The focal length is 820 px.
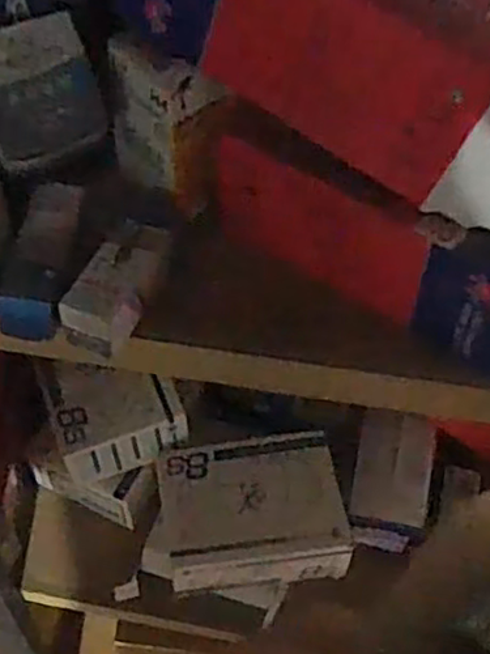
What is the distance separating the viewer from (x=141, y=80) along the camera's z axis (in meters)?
0.34

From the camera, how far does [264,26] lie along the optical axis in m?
0.30

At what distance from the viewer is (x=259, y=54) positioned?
31.1cm

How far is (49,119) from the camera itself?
332 millimetres

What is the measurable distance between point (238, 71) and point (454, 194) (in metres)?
0.09

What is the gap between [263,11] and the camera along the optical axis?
0.991 ft

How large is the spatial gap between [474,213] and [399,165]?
1.24 inches

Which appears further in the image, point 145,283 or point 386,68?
point 145,283

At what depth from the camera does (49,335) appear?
1.097 ft

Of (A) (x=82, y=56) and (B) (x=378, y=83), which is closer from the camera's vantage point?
(B) (x=378, y=83)

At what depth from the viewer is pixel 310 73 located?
12.09 inches

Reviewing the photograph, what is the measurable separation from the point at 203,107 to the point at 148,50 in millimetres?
30

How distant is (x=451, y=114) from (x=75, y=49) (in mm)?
145

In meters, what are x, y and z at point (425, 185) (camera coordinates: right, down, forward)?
(0.062, -0.048, 0.309)

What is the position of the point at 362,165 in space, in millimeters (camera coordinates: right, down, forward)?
(41, -56, 314)

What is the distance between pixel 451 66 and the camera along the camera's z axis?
0.29m

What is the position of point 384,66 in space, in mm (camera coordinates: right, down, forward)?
(44, -85, 295)

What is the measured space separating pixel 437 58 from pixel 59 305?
0.16 meters

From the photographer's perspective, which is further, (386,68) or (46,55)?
(46,55)

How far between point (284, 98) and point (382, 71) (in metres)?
0.04

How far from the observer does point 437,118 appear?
0.964 feet
